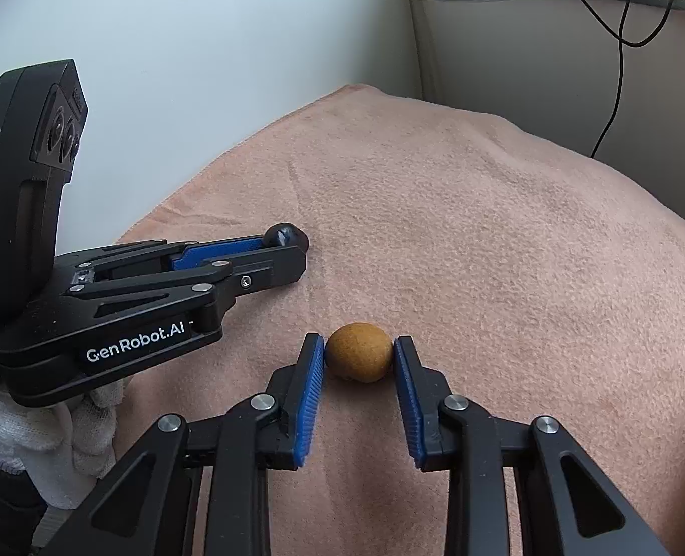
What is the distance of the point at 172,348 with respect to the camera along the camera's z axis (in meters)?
0.078

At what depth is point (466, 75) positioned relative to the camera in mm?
311

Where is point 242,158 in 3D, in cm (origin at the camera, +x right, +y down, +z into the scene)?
(-8.7, -10.2, 24.3)

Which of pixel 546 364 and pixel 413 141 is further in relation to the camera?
pixel 413 141

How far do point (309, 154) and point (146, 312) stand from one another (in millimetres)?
189

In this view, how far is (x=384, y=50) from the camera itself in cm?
30.1

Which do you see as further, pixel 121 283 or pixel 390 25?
pixel 390 25

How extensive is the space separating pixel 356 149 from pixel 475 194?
0.322 ft

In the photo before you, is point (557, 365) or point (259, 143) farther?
point (259, 143)

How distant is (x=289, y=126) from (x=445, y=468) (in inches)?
11.16

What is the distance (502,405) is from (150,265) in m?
0.176

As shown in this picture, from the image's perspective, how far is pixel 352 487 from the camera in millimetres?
96

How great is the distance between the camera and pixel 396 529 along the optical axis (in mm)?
83

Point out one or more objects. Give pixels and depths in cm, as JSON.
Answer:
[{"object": "dark fruit", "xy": [285, 236], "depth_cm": 15.7}, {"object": "small round brown fruit", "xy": [359, 358], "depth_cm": 11.2}]

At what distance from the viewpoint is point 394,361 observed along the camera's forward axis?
11.6 cm

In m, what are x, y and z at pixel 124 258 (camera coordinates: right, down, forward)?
(-0.109, -0.008, 0.126)

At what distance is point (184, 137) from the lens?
0.214 m

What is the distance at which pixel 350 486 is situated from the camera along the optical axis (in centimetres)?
9.7
